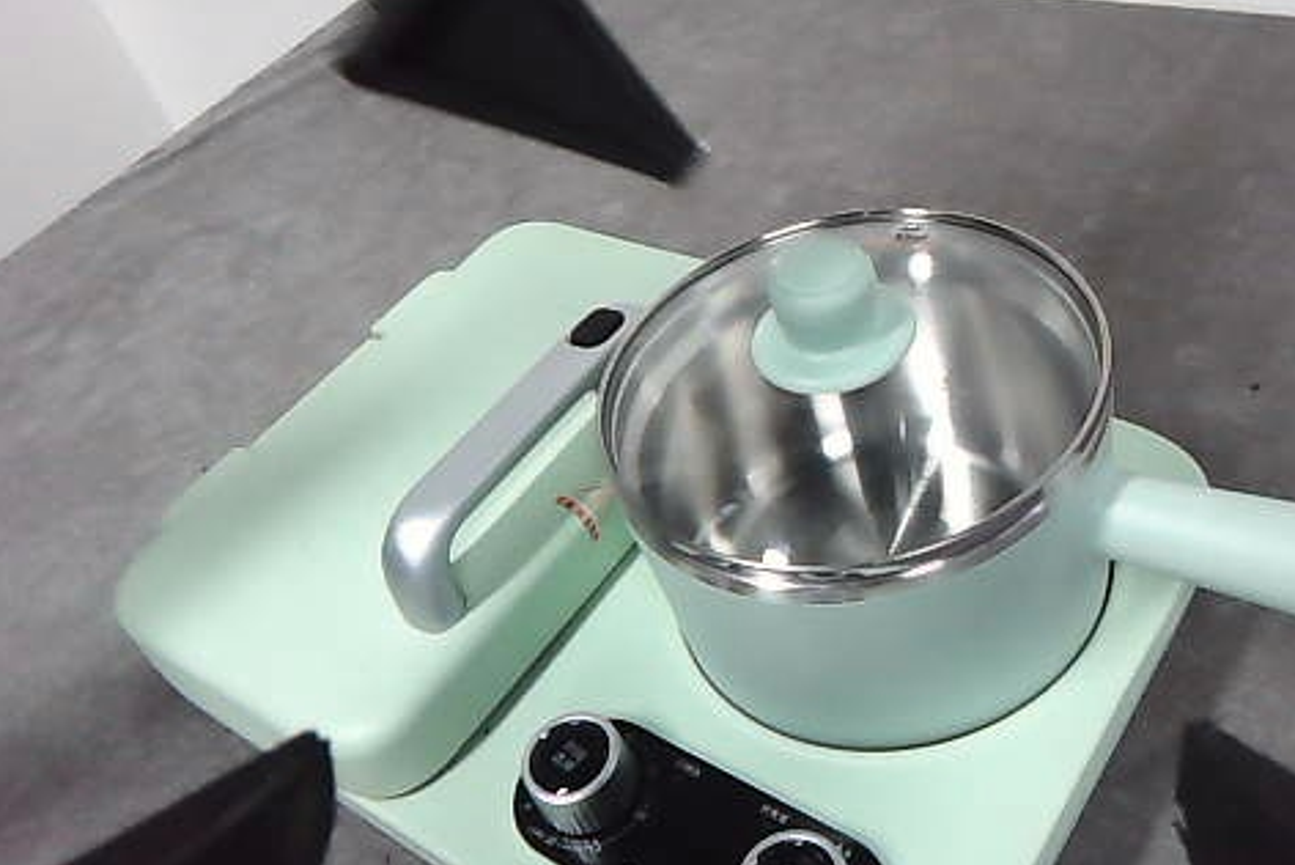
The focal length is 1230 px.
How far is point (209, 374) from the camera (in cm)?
71.2
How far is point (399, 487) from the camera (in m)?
0.474
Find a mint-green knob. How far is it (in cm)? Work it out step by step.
Position in the image: (832, 330)
Endpoints: (819, 392), (855, 245)
Size in pixels = √((855 - 819)² + (392 - 245)²) = 151 px
Actual size ≈ 4.3 cm
Depth = focal length · actual size / size in pixels = 1230 · 4.3 / 151 = 35.0 cm
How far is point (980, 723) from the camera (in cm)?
38.9
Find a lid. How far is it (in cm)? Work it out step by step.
Position in the image: (846, 413)
Endpoints: (611, 471), (1108, 330)
Size in pixels = √((1108 - 611)² + (471 - 330)²) = 517 px
Actual size ≈ 15.2 cm
Depth = focal length · actual size / size in pixels = 1230 · 15.2 / 517 = 36.2 cm
